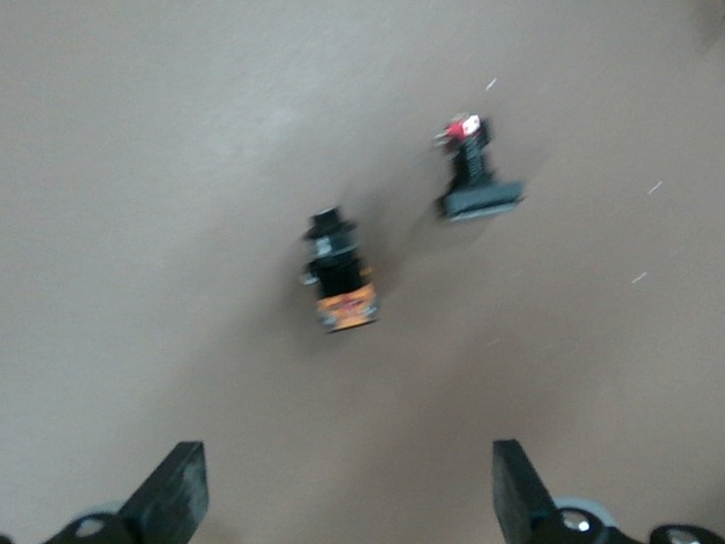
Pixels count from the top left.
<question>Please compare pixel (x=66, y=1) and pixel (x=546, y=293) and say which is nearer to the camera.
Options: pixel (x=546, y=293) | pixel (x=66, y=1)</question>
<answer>pixel (x=66, y=1)</answer>
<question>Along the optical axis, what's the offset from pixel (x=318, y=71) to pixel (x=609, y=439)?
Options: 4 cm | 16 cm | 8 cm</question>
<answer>8 cm</answer>
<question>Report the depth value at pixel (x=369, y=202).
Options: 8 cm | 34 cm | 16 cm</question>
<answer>34 cm</answer>
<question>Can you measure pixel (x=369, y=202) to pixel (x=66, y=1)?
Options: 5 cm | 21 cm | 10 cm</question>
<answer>21 cm</answer>
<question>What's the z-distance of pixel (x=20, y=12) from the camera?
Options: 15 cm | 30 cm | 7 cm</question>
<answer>30 cm</answer>
